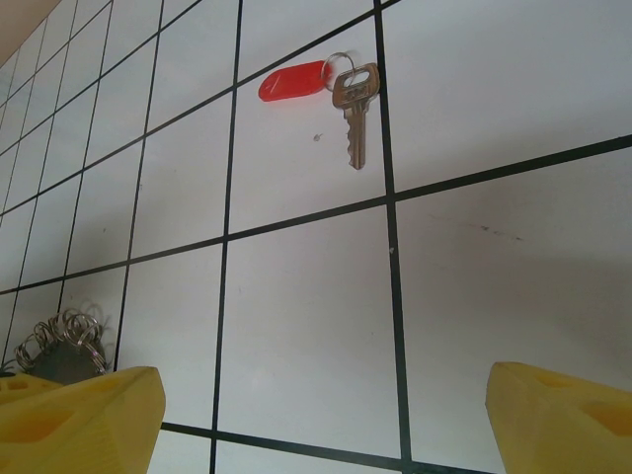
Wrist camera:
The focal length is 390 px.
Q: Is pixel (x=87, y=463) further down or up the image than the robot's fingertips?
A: down
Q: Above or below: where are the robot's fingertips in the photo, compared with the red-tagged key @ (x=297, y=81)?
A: below
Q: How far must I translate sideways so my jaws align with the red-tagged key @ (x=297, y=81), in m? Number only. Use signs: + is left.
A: 0.012
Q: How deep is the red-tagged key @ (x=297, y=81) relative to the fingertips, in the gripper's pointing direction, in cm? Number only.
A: 15.8
